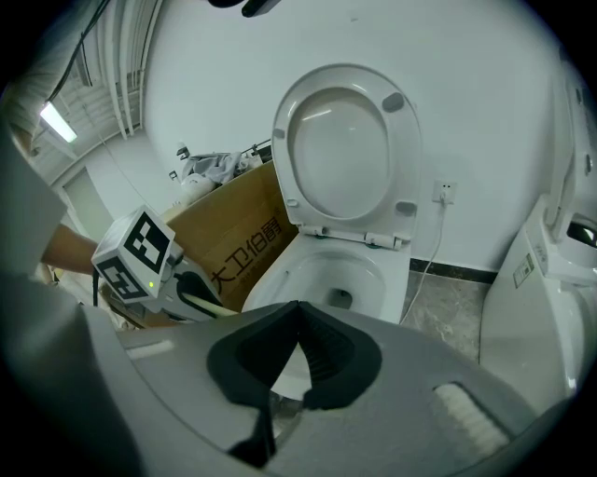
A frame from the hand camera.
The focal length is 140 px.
(1) The surface at (324, 145) or the surface at (294, 192): which one is farther away from the camera?
Solution: surface at (294, 192)
(2) Let me know the depth of the surface at (298, 262). (in cm) Leave out the unit.
Solution: 44.8
(3) Let me check the distance from the surface at (222, 229) to the surface at (357, 300). (in cm) Leave out the unit.
Solution: 46.3
(4) quick check: the surface at (222, 229) or the surface at (338, 188) closer to cam?
Solution: surface at (338, 188)
(5) Could you tell me how far apart the surface at (338, 188) and the surface at (294, 192) really are? (in cm) Leave out the unit.
Solution: 12.7
